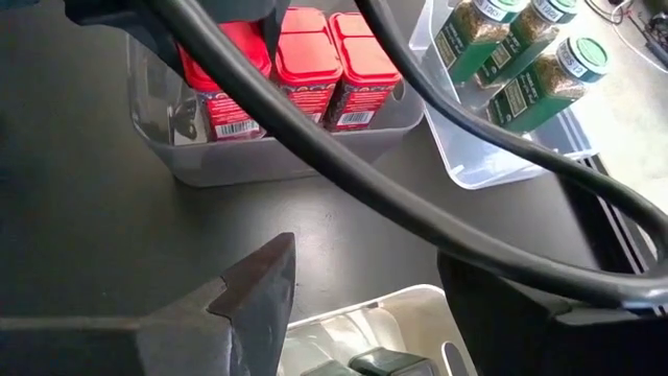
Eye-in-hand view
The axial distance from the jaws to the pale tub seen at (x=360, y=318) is 123 mm.
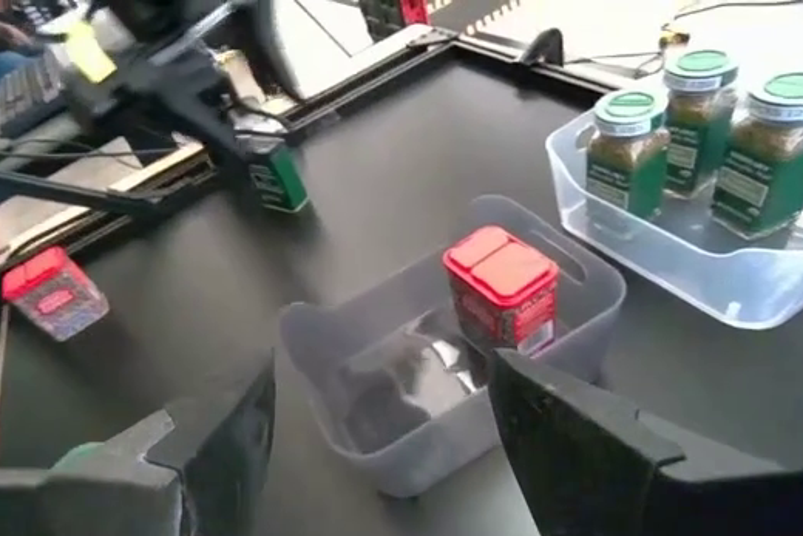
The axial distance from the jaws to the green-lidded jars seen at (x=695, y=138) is 300 mm.
